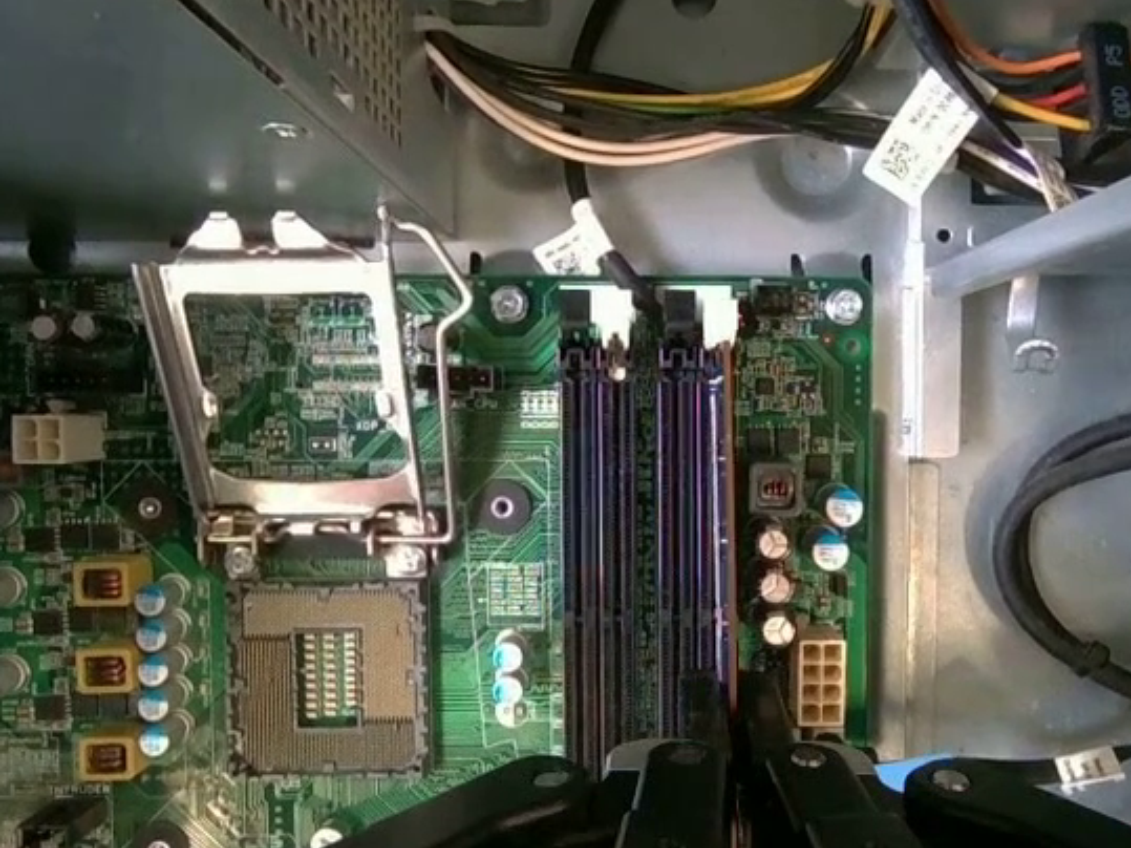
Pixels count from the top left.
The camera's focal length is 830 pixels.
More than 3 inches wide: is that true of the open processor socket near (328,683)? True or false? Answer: false
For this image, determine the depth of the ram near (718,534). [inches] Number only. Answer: 6.7
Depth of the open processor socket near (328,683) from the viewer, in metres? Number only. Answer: 0.177
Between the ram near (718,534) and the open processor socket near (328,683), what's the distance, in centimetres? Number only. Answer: 9.0
